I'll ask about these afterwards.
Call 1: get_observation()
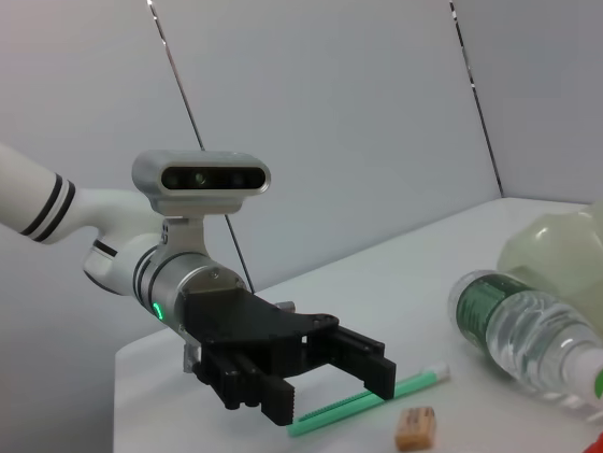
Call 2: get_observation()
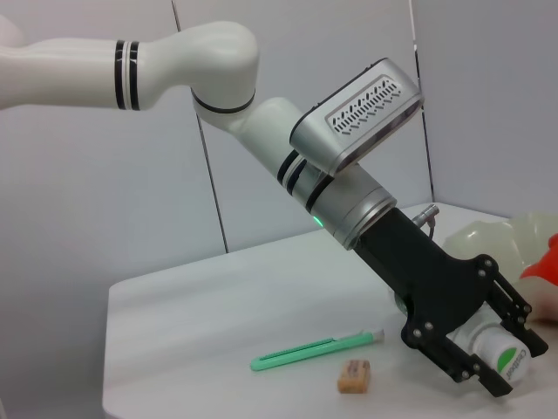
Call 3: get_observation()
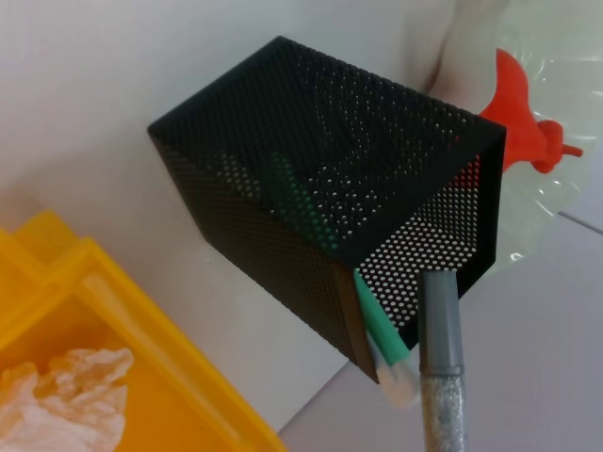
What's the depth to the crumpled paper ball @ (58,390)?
21.2 centimetres.
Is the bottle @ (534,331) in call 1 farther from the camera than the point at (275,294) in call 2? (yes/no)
No.
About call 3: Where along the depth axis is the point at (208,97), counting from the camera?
22.4 centimetres.
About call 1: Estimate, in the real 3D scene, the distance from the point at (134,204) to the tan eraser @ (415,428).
31.3 centimetres.
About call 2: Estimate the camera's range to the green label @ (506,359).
37.1 centimetres.
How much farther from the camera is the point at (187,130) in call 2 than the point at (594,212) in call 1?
24.6 centimetres.
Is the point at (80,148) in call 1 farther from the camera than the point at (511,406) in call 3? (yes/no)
Yes.
